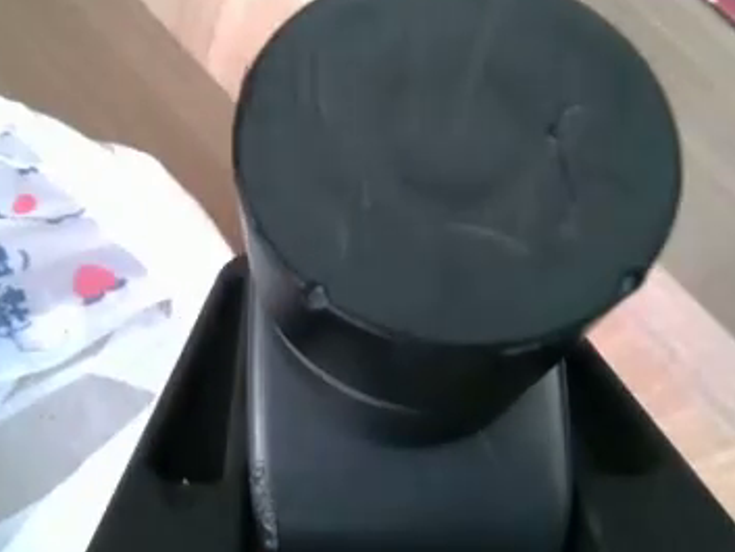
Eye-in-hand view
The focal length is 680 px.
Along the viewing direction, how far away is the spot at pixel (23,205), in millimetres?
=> 342 millimetres
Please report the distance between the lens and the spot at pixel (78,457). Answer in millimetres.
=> 312 millimetres
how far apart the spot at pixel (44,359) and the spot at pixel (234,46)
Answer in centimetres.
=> 26.1 centimetres
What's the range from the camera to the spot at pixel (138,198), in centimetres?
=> 33.7 centimetres
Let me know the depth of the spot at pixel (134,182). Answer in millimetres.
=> 339 millimetres
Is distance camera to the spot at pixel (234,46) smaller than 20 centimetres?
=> No
